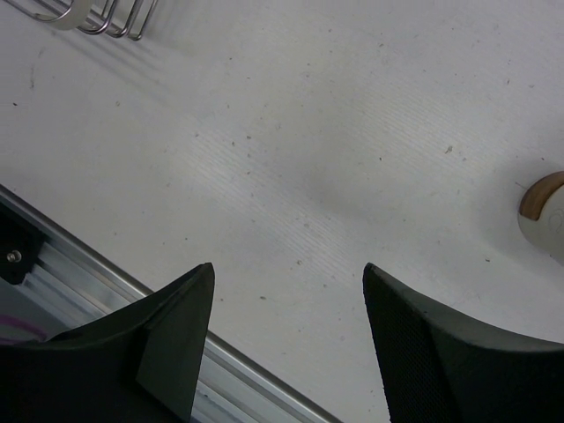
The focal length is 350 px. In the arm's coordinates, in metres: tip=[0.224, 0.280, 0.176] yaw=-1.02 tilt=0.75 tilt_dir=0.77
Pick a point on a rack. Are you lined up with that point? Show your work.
Rack: at (115, 18)
Going straight down, the gripper lands at: (324, 209)
Offset right in the image: about -0.195 m
Offset up in the image: about 0.173 m
Image right, in the arm's axes = (cos(yaw), sin(yaw)) = (cos(-1.02), sin(-1.02)) = (0.523, -0.852)
Image up, in the arm's axes = (-sin(yaw), cos(yaw)) = (0.852, 0.523)
Move = offset right * image right + offset up * image up = -0.195 * (0.523, -0.852) + 0.173 * (0.852, 0.523) = (0.045, 0.257) m
Goal = tip + move = (0.224, 0.280) + (0.045, 0.257) = (0.269, 0.537) m
Length of the move = sqrt(0.045^2 + 0.257^2) = 0.261 m
Lined up (within 0.02 m)? 0.261 >= 0.02, so no
